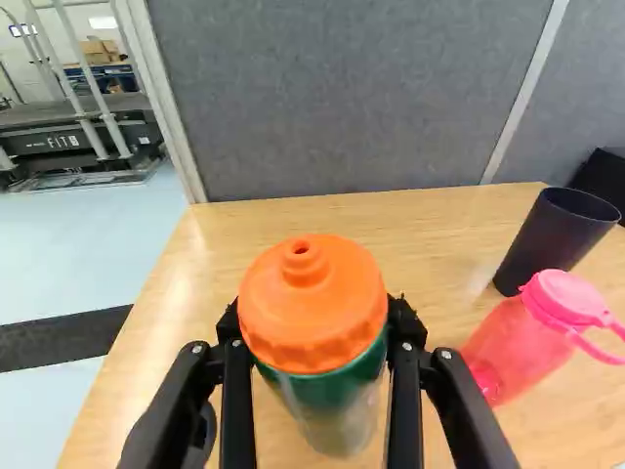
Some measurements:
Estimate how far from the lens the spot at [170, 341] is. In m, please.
Maybe 0.316 m.
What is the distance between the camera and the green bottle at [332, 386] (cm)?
The camera is 9.7 cm from the green bottle at [332, 386].
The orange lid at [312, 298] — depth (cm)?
The depth is 9.1 cm.
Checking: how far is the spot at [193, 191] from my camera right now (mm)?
Somewhere near 585 mm.
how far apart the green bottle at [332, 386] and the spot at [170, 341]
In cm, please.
Somewhere around 31.4 cm.
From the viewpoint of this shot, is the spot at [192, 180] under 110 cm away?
Yes
